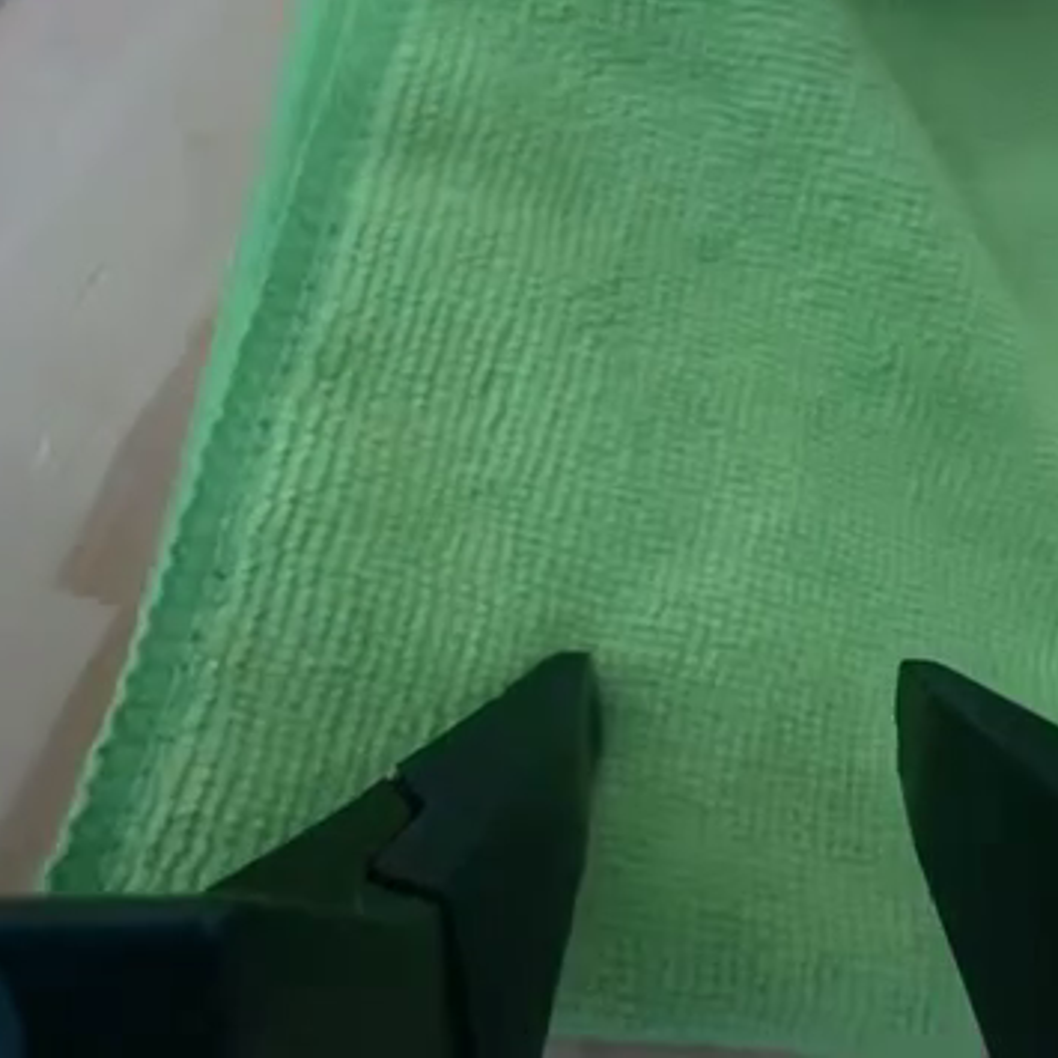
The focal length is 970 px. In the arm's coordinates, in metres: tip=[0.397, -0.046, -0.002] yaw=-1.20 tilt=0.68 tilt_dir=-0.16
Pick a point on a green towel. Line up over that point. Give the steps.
Green towel: at (830, 332)
Spot straight below the gripper: (743, 699)
Offset right in the picture ≈ 0.009 m
Offset up in the picture ≈ 0.044 m
Picture right, in the arm's axes = (cos(yaw), sin(yaw)) = (cos(-1.20), sin(-1.20)) = (0.362, -0.932)
Picture up, in the arm's axes = (-sin(yaw), cos(yaw)) = (0.932, 0.362)
Move = offset right × picture right + offset up × picture up = 0.009 × (0.362, -0.932) + 0.044 × (0.932, 0.362) = (0.044, 0.008) m
Goal = tip + move = (0.397, -0.046) + (0.044, 0.008) = (0.441, -0.038) m
Distance to move = √(0.044² + 0.008²) = 0.045 m
Already lined up (within 0.02 m)? 0.045 ≥ 0.02, so no
